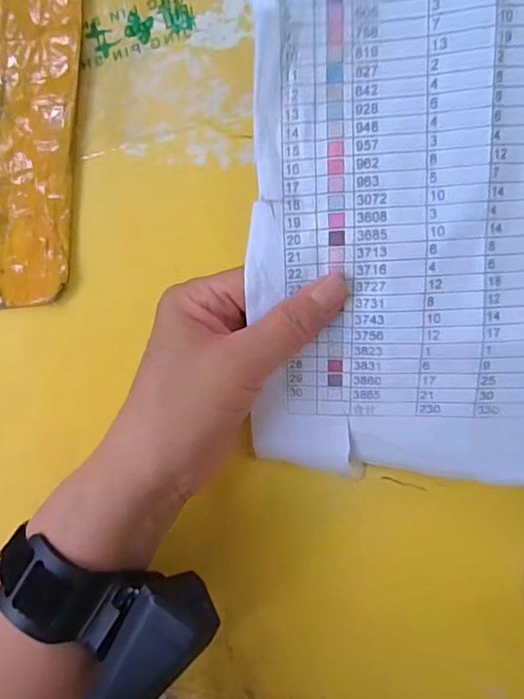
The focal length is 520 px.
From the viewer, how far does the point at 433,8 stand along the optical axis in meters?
0.223

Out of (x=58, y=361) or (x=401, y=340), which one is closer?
(x=401, y=340)

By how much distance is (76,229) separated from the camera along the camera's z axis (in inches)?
12.23

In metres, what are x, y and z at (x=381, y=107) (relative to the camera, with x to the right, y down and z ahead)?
(0.047, -0.099, 0.227)

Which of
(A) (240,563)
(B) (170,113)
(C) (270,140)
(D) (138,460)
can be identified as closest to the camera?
(D) (138,460)

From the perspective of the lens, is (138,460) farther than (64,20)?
No

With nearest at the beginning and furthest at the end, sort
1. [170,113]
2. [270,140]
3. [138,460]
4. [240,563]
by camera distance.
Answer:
1. [138,460]
2. [270,140]
3. [240,563]
4. [170,113]

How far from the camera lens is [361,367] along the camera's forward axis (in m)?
0.245

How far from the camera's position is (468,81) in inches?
8.87

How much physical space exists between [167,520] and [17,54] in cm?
31.6

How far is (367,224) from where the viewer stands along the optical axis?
0.748 ft

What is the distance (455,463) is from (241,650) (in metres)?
0.148

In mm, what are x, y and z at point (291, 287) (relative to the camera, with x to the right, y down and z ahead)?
(11, -26, 235)

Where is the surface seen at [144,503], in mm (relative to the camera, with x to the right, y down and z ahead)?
(-52, 67, 214)

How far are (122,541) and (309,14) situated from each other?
23.4 cm

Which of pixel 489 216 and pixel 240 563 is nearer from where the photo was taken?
pixel 489 216

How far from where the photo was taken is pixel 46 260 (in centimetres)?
30.4

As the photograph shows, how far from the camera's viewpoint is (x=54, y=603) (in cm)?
19.9

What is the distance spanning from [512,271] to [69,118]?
0.269 meters

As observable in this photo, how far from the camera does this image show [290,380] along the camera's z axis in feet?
0.827

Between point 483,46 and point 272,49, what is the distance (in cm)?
8.4

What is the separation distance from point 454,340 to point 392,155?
0.273ft

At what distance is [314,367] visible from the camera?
0.249 metres
